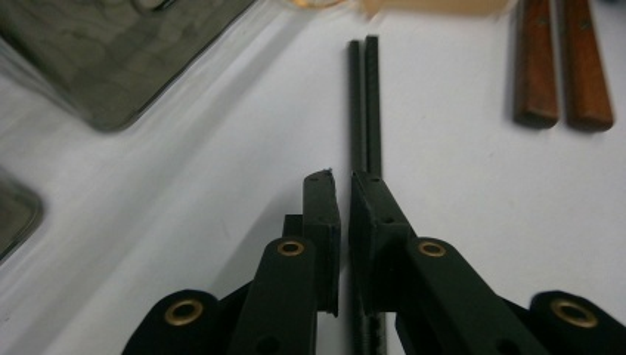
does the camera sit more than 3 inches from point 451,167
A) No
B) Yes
B)
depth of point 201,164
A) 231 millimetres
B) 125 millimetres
B)
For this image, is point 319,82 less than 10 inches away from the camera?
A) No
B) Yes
B)
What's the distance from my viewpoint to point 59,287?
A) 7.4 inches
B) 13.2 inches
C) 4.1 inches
C)
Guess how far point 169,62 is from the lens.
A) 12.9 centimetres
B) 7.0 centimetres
A)
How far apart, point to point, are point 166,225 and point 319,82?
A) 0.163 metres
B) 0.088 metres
B)
